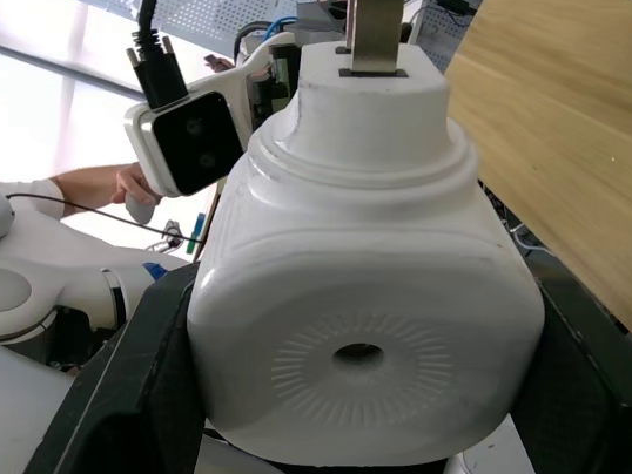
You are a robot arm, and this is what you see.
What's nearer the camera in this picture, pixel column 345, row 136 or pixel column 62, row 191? Pixel column 345, row 136 is closest.
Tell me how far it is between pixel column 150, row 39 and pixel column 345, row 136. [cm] Close to 16.7 centimetres.
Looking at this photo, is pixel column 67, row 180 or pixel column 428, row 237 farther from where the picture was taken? Pixel column 67, row 180 is the more distant one.
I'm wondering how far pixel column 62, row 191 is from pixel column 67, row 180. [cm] Roughly 2.2 centimetres.
